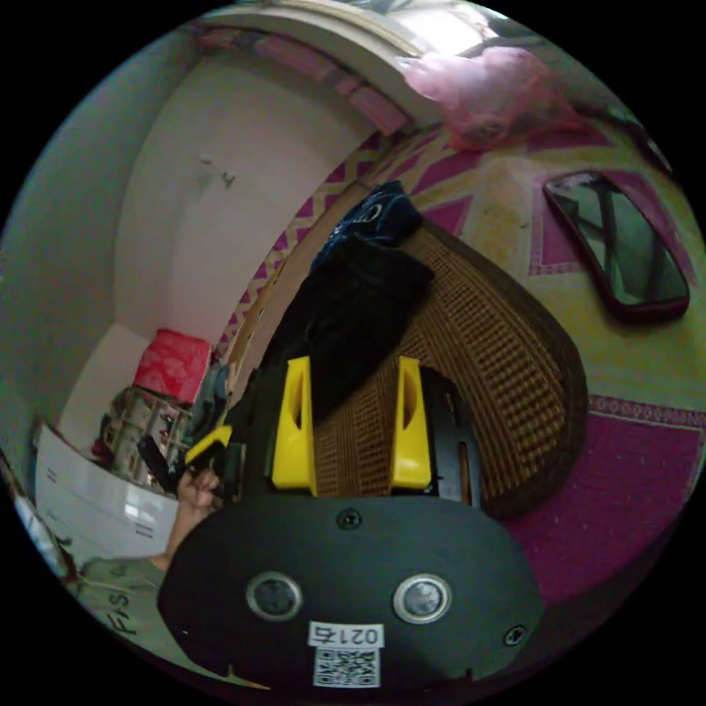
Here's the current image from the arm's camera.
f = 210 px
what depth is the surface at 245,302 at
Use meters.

3.07 metres

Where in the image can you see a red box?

173,364

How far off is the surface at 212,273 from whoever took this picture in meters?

2.62 metres

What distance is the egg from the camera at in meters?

not in the image

